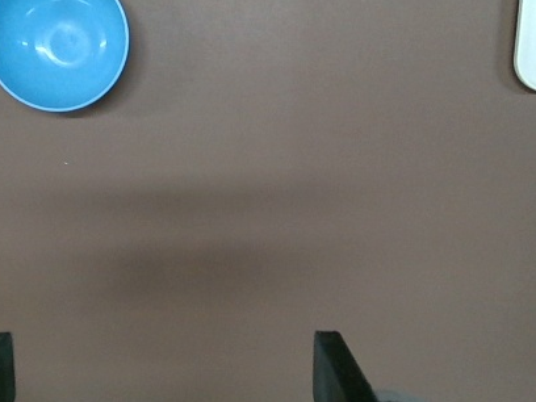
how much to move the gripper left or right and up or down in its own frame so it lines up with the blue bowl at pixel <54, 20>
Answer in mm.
left by 130 mm, then up by 159 mm

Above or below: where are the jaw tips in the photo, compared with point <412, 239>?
below

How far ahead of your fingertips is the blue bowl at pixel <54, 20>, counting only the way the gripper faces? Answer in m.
0.347 m

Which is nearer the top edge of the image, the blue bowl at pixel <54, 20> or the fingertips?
the blue bowl at pixel <54, 20>

